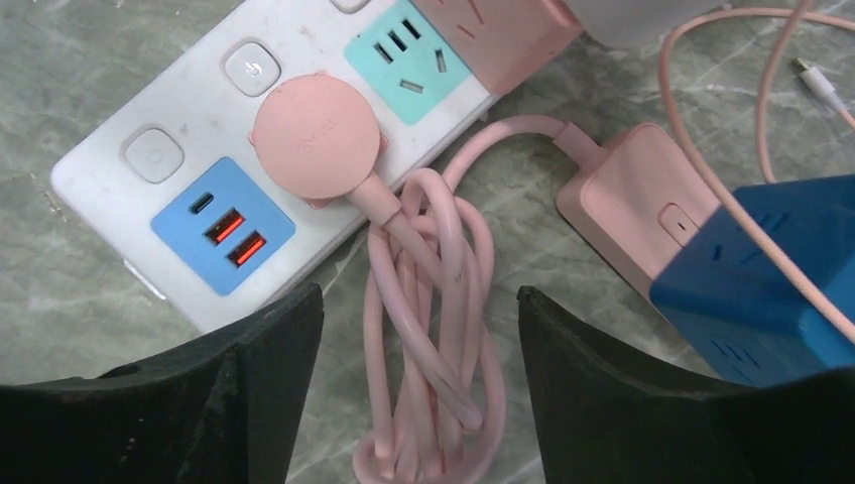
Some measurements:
Prompt: In this photo, which way should my eyes move to go from the blue cube socket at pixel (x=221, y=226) to the pink power strip at pixel (x=508, y=35), right or left?
Response: Right.

Prompt: If this photo were printed on thin paper and viewed from the front, which side would the blue cube socket be on, right or left?
Response: Left.

Prompt: Does a push to the right in the image carry the white power strip at pixel (x=176, y=133) toward or away from the pink power strip at pixel (x=508, y=35)?
Response: Toward.

